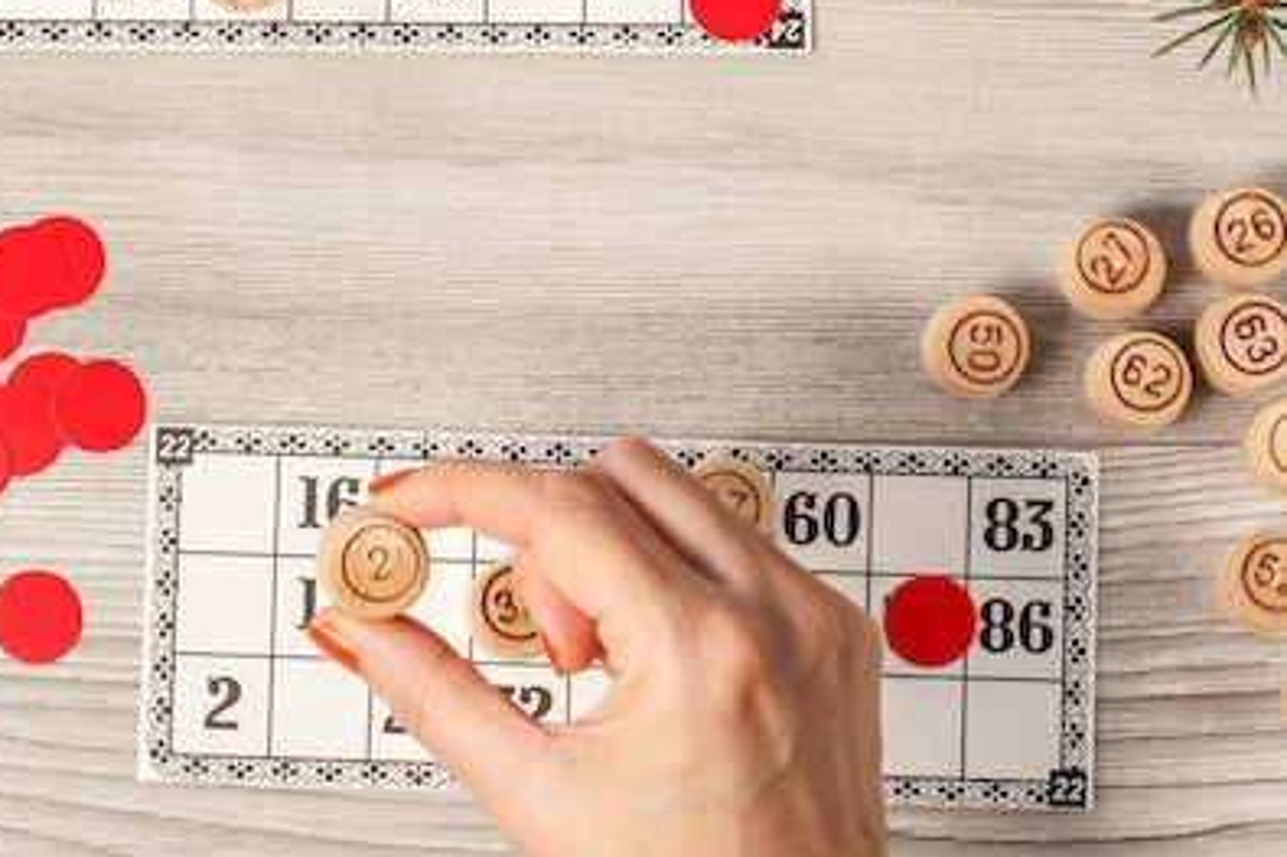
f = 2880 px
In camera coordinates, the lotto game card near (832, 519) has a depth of 63.0 cm.
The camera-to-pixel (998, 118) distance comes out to 63.3 cm.
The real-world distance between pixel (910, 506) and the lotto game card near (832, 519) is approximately 1.8 cm.
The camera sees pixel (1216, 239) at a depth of 61.9 cm.
